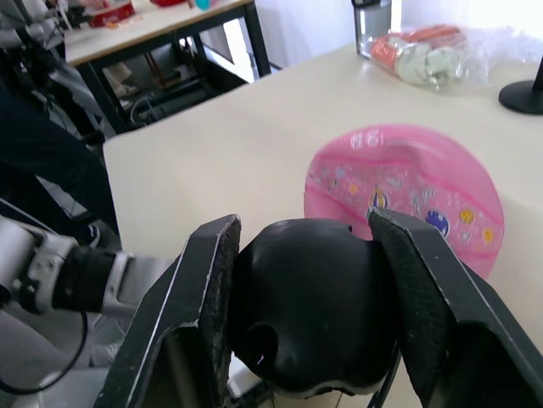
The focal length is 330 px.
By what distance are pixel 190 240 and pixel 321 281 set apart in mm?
31

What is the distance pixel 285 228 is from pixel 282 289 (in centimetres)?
1.8

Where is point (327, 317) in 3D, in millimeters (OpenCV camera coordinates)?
(11, 24, 68)

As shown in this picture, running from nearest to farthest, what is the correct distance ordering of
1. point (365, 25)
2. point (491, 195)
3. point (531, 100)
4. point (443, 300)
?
point (443, 300) < point (491, 195) < point (531, 100) < point (365, 25)

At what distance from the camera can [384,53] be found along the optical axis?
0.65m

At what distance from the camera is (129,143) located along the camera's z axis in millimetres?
728

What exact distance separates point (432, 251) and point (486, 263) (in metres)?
0.23

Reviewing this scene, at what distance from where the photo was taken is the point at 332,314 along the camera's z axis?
0.07 m

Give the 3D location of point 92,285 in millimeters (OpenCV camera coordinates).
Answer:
(-158, 75, 292)

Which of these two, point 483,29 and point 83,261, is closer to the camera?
point 83,261

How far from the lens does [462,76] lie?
547 mm

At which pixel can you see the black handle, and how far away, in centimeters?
(307, 316), 6.9 centimeters

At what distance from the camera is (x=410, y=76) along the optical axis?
0.61 metres

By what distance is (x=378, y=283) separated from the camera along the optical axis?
7.6cm

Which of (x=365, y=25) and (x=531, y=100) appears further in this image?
(x=365, y=25)

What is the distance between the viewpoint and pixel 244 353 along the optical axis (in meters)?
0.07

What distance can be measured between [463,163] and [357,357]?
0.790ft

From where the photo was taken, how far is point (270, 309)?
71 mm
